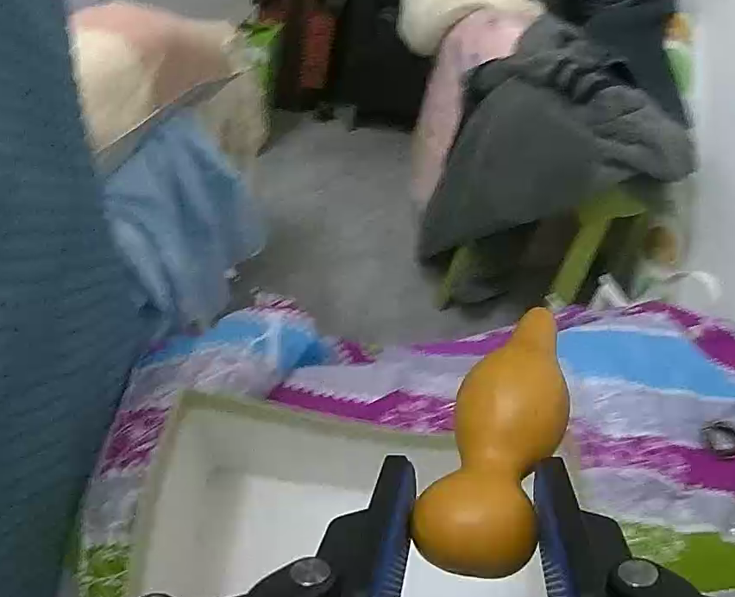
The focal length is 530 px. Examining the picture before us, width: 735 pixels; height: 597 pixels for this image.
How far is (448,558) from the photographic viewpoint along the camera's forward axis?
0.337ft

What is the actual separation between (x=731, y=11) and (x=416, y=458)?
3.443ft

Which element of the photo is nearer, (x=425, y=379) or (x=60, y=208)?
(x=60, y=208)

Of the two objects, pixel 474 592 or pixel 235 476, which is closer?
pixel 474 592

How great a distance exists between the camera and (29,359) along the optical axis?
0.874ft

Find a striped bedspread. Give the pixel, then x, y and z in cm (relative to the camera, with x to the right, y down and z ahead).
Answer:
(656, 376), at (28.8, 7.7, 47.4)

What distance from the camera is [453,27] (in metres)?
1.096

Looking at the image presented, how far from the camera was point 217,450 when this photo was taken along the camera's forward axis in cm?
35.1

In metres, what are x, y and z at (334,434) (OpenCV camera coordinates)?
(-0.021, 0.080, 0.309)

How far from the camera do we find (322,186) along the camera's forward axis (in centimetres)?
143.3

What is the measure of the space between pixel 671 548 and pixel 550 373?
0.360 m

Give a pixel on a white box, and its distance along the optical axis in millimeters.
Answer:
(200,445), 337 millimeters

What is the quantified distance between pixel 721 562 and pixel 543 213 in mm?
580

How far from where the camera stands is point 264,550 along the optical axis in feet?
1.100

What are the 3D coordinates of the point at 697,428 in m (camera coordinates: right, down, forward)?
(0.327, 0.130, 0.446)

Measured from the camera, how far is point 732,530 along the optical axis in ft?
1.207

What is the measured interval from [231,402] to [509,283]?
85.0 cm

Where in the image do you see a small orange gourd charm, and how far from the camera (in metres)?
[493, 455], 0.113 metres

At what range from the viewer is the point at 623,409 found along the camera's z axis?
1.473 ft
